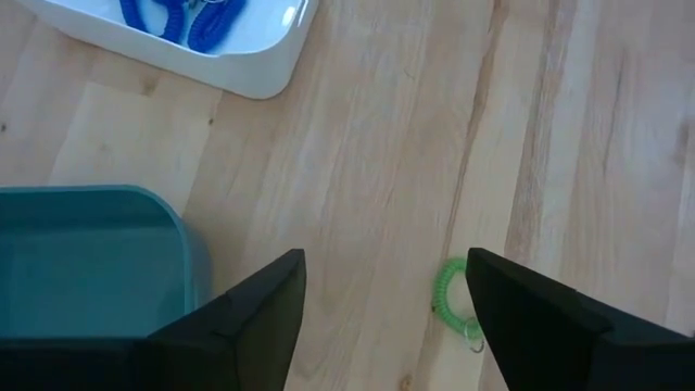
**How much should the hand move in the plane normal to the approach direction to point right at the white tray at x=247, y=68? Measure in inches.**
left by 2.8 inches / up by 2.2 inches

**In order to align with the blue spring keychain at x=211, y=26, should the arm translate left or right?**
left

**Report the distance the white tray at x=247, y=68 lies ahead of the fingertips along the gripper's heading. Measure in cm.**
11.8 centimeters

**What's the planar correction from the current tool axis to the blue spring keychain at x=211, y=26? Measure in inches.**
left by 4.3 inches / up by 3.4 inches

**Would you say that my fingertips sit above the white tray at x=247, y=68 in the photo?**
no

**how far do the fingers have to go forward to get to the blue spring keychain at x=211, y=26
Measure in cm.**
17.8 centimeters

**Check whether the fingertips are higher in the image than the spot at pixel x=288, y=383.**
yes

